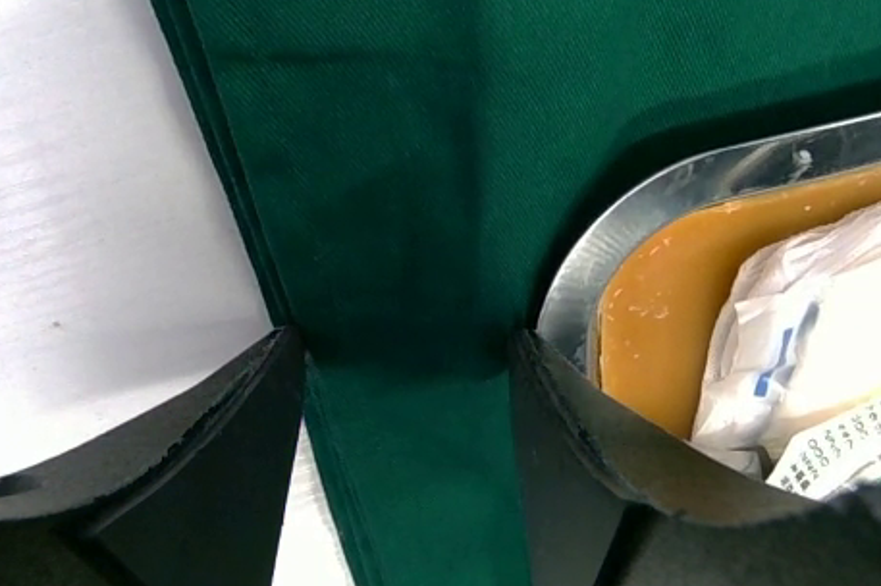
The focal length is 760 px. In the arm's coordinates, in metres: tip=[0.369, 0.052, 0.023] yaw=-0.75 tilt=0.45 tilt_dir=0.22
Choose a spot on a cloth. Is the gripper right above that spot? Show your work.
Cloth: pixel (457, 8)
Going straight down, the gripper lands at: (402, 329)
Error right in the image ≈ 0.011 m
Error up in the image ≈ 0.063 m
Image right, in the arm's axes = (cos(yaw), sin(yaw)) = (cos(-0.75), sin(-0.75)) = (0.732, -0.682)
Image up, in the arm's axes = (-sin(yaw), cos(yaw)) = (0.682, 0.732)
Move = error right × image right + error up × image up = 0.011 × (0.732, -0.682) + 0.063 × (0.682, 0.732) = (0.051, 0.039) m
Target = tip + move = (0.369, 0.052) + (0.051, 0.039) = (0.420, 0.091) m
Distance to move = √(0.051² + 0.039²) = 0.064 m
Lined up (within 0.02 m)? 0.064 ≥ 0.02, so no
